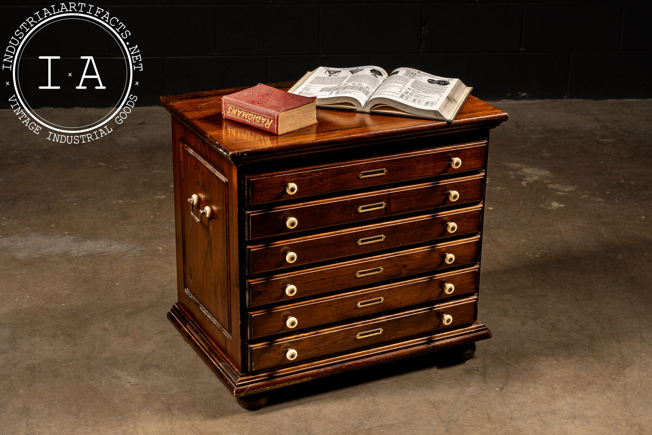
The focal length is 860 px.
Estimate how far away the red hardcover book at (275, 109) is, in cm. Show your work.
Edges: (222, 98), (317, 121)
Actual size ≈ 30.4 cm
Apparent size = √((317 − 222)² + (121 − 98)²) = 98 px
Distance from the camera = focal length × actual size ÷ apparent size = 860 × 30.4 ÷ 98 = 266.8 cm
